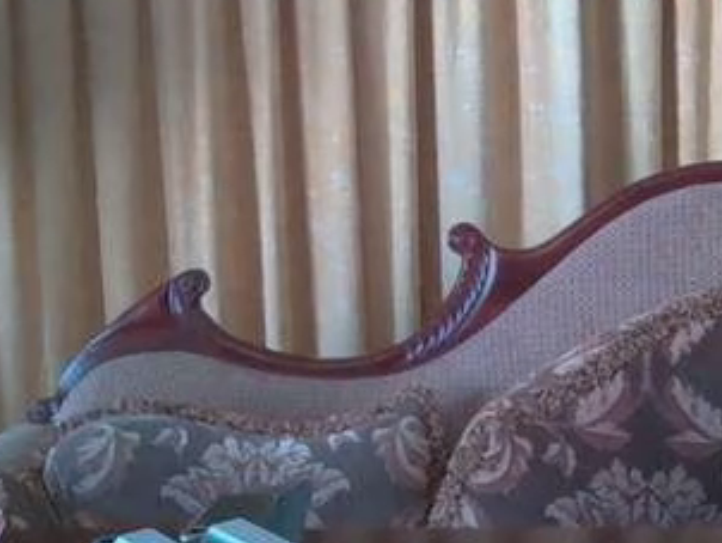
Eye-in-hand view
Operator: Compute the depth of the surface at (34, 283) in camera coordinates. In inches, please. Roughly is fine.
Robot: I'd say 103 inches.
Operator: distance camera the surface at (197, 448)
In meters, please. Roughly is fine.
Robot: It's 1.68 meters away.
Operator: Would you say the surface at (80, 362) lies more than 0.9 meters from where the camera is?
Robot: Yes
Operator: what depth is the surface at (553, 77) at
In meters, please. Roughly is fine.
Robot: The camera is 2.24 meters from the surface at (553, 77).
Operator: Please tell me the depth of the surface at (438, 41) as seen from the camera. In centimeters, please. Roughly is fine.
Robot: Depth: 233 centimeters.
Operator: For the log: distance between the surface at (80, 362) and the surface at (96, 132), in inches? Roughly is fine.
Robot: Roughly 31 inches in a straight line.
